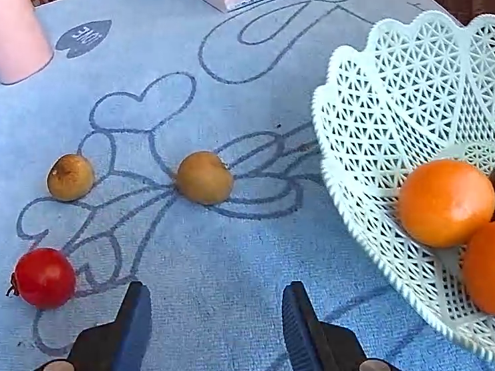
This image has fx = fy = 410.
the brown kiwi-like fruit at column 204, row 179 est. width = 1.0 in
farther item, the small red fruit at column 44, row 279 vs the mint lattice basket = the mint lattice basket
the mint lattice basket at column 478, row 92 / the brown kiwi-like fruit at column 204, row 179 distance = 6.8 in
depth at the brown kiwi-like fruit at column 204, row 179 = 7.8 in
